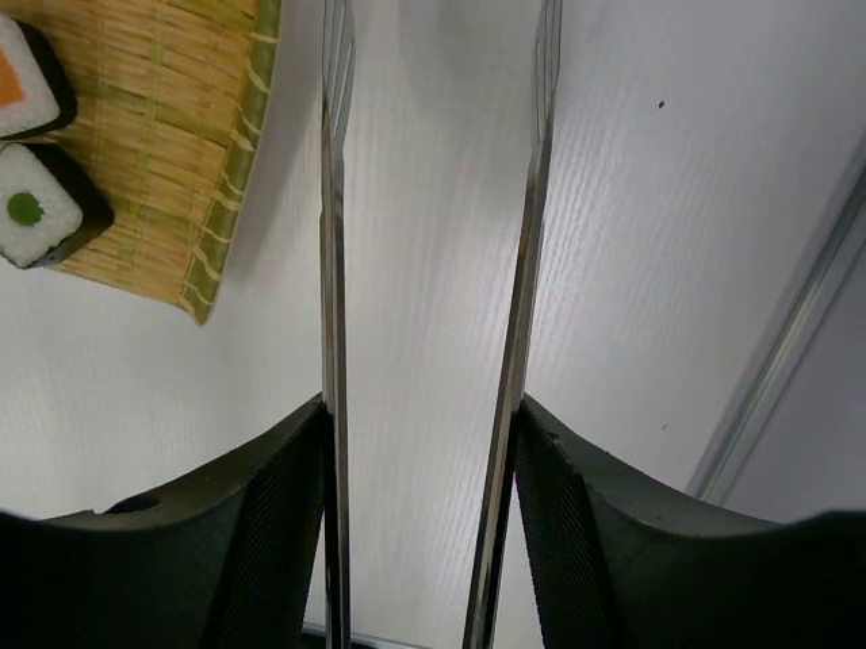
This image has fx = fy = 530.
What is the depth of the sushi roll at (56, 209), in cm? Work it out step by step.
True size ≈ 5.0 cm
Edges: (56, 146), (56, 262)
Apparent size = 262 - 146 = 116 px
Depth = focal length * true size / apparent size = 530 * 5.0 / 116 = 22.8 cm
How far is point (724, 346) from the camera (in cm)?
25.9
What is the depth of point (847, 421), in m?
0.269
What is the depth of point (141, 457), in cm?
33.7
